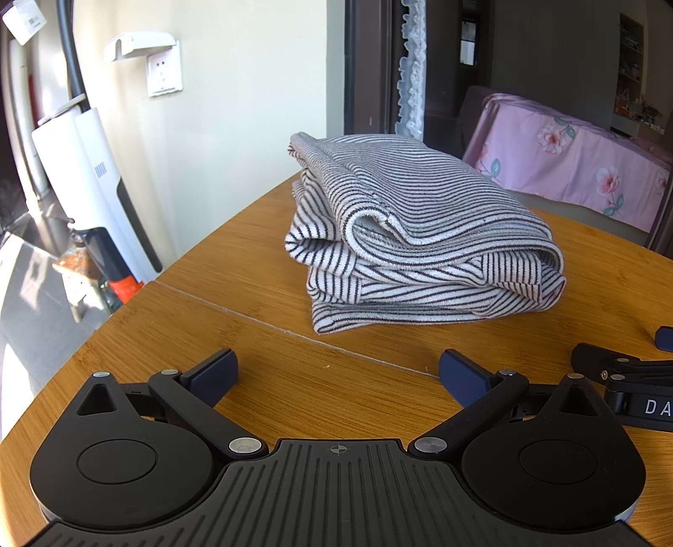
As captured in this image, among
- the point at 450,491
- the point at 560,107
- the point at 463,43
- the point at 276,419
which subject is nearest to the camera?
the point at 450,491

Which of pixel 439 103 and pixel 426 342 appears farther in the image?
pixel 439 103

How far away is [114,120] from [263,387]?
82.0cm

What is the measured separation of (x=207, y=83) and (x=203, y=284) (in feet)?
1.566

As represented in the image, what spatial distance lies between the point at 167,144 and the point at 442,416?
0.713m

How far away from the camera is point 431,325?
17.9 cm

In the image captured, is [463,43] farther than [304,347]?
Yes

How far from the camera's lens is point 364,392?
0.144 metres

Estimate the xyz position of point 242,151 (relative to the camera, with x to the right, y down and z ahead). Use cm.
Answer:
(-17.8, -23.5, 53.9)

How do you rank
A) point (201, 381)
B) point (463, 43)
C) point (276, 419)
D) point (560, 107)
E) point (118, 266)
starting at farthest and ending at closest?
point (463, 43) → point (560, 107) → point (118, 266) → point (276, 419) → point (201, 381)

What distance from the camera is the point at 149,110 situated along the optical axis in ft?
1.756

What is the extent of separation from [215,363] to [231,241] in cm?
14.6

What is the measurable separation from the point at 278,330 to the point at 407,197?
4.17 inches

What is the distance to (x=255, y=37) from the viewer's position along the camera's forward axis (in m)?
0.399

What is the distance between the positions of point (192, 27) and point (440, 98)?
3545mm

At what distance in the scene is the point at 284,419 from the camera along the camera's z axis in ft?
0.433

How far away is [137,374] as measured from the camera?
14.5cm

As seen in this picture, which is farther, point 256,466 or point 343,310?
point 343,310

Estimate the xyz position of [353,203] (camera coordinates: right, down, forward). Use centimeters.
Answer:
(0.7, -3.1, 13.3)

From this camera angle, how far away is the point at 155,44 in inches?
15.21

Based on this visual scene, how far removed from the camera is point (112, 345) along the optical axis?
158 millimetres

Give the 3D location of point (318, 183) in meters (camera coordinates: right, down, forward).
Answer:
(-0.010, -0.052, 0.169)

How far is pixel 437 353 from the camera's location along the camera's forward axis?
0.535 ft
